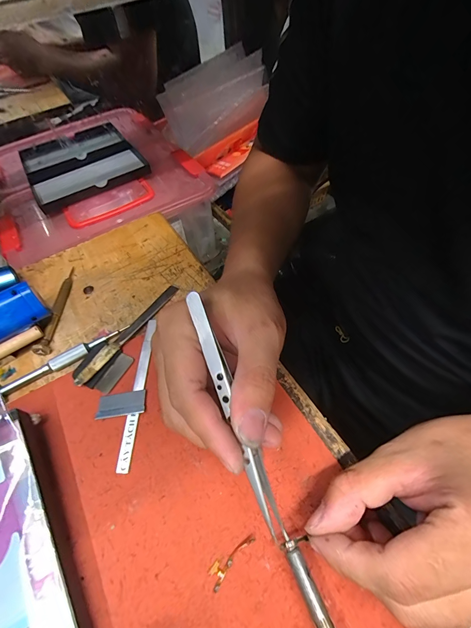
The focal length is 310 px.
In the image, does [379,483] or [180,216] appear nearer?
[379,483]

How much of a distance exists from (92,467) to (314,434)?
157 mm

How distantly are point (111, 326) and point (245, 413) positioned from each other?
0.625ft

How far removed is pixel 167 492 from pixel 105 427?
67 mm

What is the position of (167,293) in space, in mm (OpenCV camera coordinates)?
(-68, -21, 311)

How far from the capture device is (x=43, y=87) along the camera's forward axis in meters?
0.664

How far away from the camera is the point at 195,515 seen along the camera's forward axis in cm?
19.4

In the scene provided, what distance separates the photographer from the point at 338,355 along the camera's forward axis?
15.77 inches

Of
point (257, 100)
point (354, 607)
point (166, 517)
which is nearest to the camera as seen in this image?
point (354, 607)

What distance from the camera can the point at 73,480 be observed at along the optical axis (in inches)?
8.33

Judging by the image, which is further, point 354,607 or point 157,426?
point 157,426

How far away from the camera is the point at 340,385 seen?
0.407 metres

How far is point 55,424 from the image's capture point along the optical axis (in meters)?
0.235

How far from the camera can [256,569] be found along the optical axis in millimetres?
176

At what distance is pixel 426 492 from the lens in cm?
15.4

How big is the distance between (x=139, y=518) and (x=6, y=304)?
0.193 meters

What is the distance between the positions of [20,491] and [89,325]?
14.5cm

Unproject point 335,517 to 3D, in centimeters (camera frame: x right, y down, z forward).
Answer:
(5.1, 10.5, 15.9)

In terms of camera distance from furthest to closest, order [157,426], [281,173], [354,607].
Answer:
[281,173] > [157,426] > [354,607]

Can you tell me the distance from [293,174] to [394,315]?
0.179 metres

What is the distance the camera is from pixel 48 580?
16.8 cm

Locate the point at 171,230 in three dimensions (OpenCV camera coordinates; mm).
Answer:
(-76, -100, 367)

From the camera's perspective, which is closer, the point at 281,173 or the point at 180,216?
the point at 281,173
